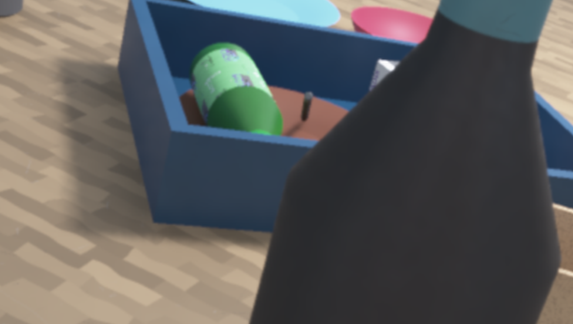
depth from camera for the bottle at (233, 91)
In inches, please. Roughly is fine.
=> 31 inches.
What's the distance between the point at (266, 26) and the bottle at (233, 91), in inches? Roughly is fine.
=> 8 inches.
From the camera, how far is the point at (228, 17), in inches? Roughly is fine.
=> 39 inches.
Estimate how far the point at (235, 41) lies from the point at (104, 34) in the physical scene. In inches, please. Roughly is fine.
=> 6 inches.
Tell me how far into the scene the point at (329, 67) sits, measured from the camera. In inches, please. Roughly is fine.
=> 40 inches.
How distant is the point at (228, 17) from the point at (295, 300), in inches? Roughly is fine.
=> 28 inches.
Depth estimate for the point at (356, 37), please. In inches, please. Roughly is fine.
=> 40 inches.
